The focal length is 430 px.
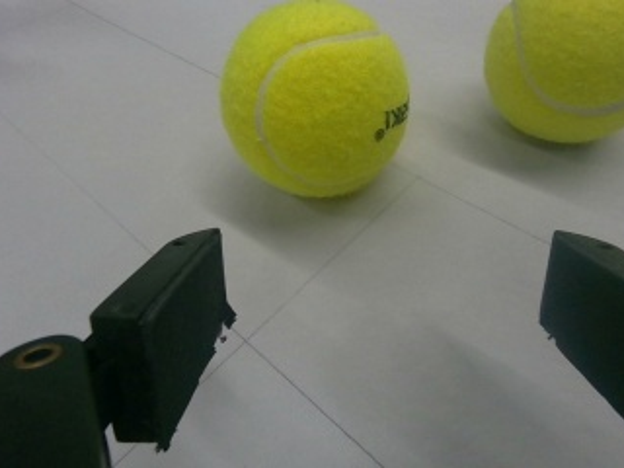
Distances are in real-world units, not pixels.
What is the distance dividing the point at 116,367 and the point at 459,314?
0.10 meters

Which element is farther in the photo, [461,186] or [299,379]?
[461,186]

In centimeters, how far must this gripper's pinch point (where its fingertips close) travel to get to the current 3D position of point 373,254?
3.8

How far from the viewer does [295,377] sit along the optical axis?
0.12 metres

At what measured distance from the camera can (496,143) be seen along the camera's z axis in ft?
0.58

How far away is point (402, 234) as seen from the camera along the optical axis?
0.15 m

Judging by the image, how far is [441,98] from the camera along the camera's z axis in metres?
0.20

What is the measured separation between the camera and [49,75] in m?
0.26

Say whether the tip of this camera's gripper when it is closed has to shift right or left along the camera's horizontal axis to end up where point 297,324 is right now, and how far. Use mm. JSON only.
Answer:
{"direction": "left", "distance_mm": 22}

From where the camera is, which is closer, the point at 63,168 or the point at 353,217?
the point at 353,217

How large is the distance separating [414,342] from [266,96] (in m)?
0.09

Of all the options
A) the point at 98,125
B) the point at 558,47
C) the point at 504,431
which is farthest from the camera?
the point at 98,125

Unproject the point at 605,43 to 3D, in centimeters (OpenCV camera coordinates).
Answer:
(9.4, -6.1, 12.7)

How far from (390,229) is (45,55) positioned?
0.25 m

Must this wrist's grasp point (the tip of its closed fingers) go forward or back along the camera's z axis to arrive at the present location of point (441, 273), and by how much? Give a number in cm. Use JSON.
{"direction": "forward", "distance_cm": 3.0}

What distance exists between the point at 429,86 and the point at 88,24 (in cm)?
23.8

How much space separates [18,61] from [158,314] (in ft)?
0.93

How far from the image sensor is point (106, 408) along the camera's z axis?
0.216 ft

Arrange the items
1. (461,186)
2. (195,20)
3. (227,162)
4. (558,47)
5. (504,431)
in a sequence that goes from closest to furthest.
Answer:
1. (504,431)
2. (558,47)
3. (461,186)
4. (227,162)
5. (195,20)

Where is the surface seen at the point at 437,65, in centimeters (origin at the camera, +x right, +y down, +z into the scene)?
(6.8, -9.0, 22.2)

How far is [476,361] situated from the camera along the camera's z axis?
12.1 cm

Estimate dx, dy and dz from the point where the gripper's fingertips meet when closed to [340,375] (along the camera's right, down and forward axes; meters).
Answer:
(-0.009, 0.035, 0.013)

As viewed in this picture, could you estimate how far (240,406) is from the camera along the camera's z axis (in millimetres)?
122

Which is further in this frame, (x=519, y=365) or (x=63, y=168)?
(x=63, y=168)

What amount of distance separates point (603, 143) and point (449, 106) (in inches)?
2.69

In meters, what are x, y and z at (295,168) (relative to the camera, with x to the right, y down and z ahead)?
(-0.005, -0.021, 0.137)

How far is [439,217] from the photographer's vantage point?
6.16 inches
